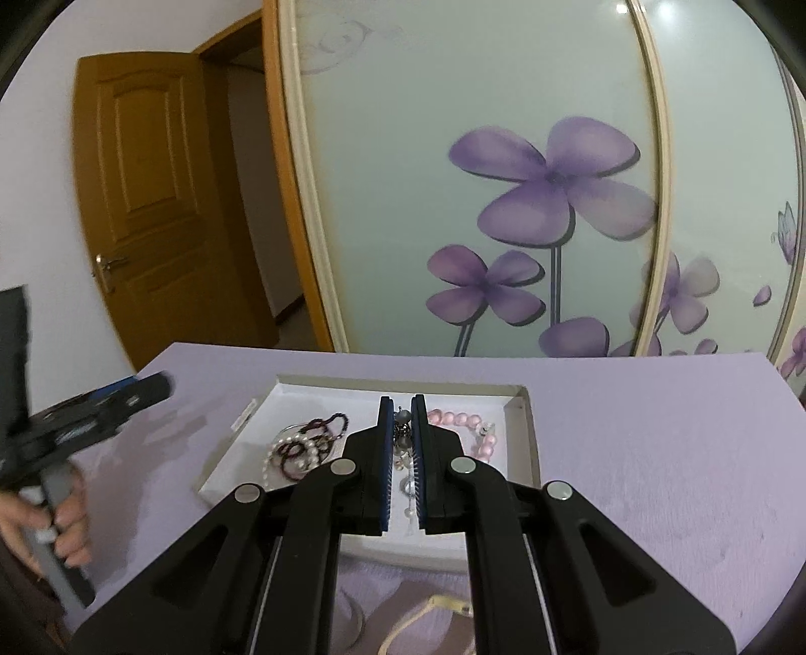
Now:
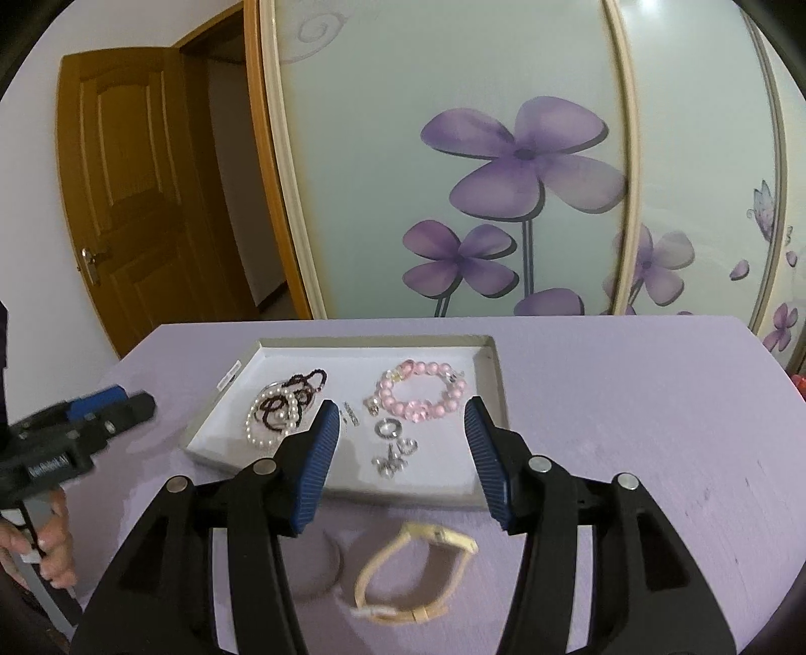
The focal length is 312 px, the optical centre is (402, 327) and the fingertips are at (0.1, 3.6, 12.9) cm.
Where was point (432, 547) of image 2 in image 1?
[455, 615]
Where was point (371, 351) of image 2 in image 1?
[396, 396]
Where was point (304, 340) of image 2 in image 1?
[324, 380]
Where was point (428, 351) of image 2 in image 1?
[457, 400]
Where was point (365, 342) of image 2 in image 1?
[390, 386]
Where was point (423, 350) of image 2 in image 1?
[452, 398]
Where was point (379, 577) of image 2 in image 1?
[400, 640]
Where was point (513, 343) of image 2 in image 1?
[544, 391]
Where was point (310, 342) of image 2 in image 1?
[331, 382]
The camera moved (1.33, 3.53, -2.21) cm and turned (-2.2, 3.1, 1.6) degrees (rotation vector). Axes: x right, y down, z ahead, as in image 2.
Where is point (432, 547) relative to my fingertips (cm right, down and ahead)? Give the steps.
Match in image 1: (455, 615)
Lens distortion: too large to triangulate
Estimated depth ≈ 17.0 cm
Right of the camera ≈ 2.0 cm
Down from the camera ≈ 14.7 cm
From the fingertips = (right, down, depth) - fingertips = (2.0, 14.7, 17.0) - (0.1, 3.6, 12.9) = (1.9, 11.1, 4.1) cm
Between the fingers? no
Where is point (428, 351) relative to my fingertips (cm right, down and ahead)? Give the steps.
Match in image 1: (457, 400)
Lens distortion: small
Without the rotation = (457, 400) rotated by (2.2, -3.1, -1.6) degrees = (441, 386)
Shift in y = 386 - 351 = 35 px
Pixels from centre = 386 - 327 = 59 px
Depth = (focal length * move down - pixels from centre * move ahead) / shift = (312 * 3.53 - 59 * (-2.21)) / 35 = (1101.36 - (-130.39)) / 35 = 1231.75 / 35 = 35.2 cm
Right of the camera = (x - centre x) * depth / focal length = (428 - 402) * 35.2 / 312 = 2.9 cm
Down from the camera = (y - centre y) * depth / focal length = (351 - 327) * 35.2 / 312 = 2.7 cm
From the fingertips = (right, down, depth) - fingertips = (2.9, 2.7, 35.2) - (0.1, 3.6, 12.9) = (2.8, -0.9, 22.3) cm
Between the fingers? no
